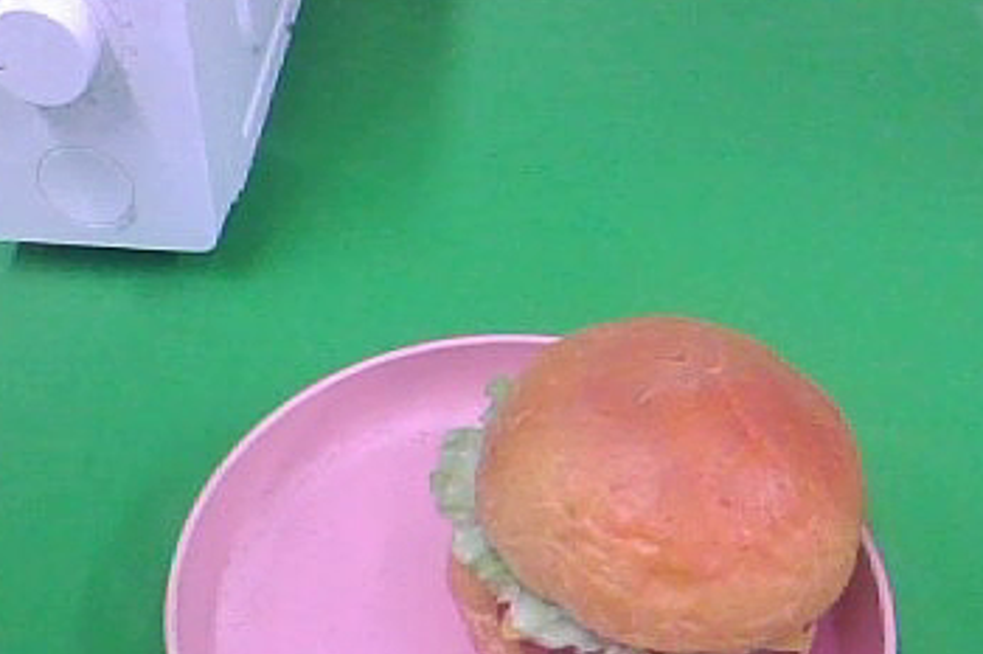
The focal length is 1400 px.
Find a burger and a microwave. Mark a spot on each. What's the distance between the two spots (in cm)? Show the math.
Burger: at (652, 495), depth ≈ 34.6 cm
Microwave: at (35, 18), depth ≈ 44.4 cm
Gap in the image plane ≈ 23.0 cm
Depth gap = 44.4 - 34.6 = 9.8 cm
Straight-line distance = sqrt(gap in the image plane^2 + depth gap^2) = sqrt(23.0^2 + 9.8^2) = 25.0 cm
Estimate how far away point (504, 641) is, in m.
0.391
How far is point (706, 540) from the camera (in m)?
0.345
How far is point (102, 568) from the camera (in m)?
0.453
